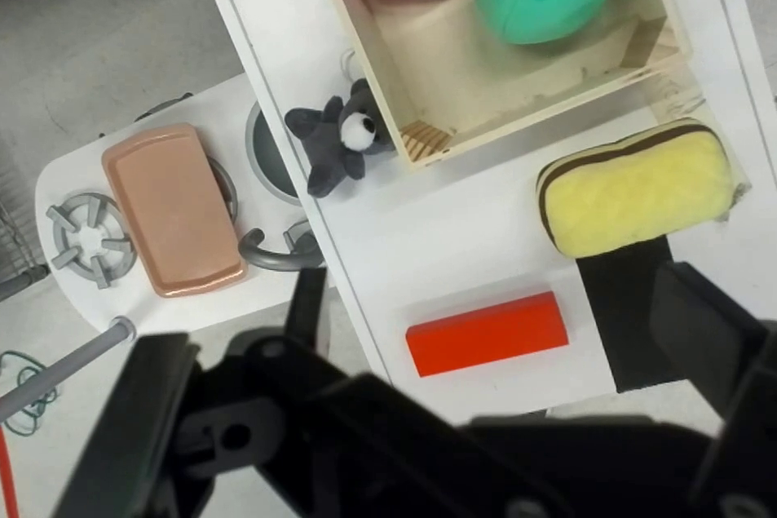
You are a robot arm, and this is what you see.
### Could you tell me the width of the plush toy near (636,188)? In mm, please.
My estimate is 51mm.

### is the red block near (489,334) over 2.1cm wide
Yep

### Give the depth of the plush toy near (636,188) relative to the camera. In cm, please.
I'd say 27.9cm.

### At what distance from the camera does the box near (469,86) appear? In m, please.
Maybe 0.331m.

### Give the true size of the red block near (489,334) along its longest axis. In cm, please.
Somewhere around 9.1cm.

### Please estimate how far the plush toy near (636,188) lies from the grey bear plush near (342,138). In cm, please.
My estimate is 14.8cm.

